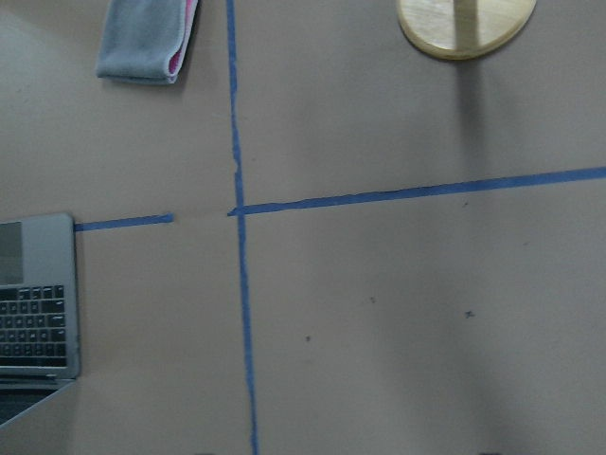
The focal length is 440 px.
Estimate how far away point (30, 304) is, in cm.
58.1
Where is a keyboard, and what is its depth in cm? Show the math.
Position in the image: (32, 312)
Edges: (33, 287), (33, 366)
Size in the image = 366 - 287 = 79 px
Actual size ≈ 10.3 cm
Depth = focal length · actual size / size in the image = 440 · 10.3 / 79 = 57.4 cm
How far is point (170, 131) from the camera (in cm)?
53.9
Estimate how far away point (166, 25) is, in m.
0.526
